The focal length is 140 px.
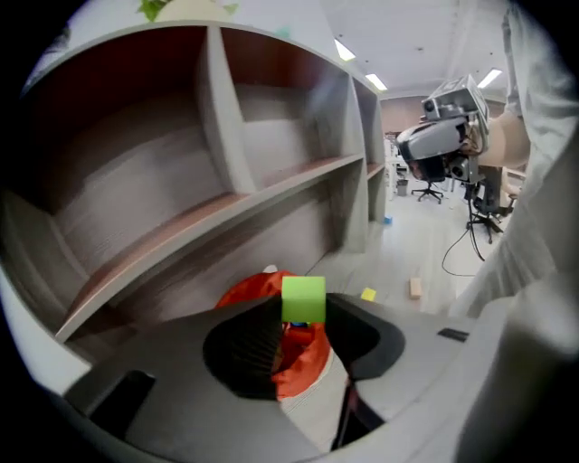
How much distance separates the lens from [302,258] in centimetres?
42.2

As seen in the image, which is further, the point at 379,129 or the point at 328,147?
the point at 379,129

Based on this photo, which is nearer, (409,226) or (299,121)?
(299,121)

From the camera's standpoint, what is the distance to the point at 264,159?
10.51 inches

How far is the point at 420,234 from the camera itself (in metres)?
0.454

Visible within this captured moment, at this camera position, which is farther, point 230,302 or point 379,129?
point 379,129

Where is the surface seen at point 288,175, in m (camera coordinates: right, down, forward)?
(-0.012, -0.076, 0.189)

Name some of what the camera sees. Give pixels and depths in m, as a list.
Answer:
- container [246,292]: 0.220 m
- green block [303,297]: 0.091 m

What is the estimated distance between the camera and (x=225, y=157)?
0.499 ft

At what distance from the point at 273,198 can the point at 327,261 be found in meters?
0.309

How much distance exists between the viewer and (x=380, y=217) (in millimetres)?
581

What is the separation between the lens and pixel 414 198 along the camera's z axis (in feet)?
5.729

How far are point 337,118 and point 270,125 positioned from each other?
0.178m

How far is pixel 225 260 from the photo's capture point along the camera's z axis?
252 millimetres

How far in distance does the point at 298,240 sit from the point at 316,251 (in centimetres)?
10.5

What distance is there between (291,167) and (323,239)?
0.278 m

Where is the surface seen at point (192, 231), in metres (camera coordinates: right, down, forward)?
(-0.088, 0.002, 0.099)

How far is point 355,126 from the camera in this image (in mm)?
271
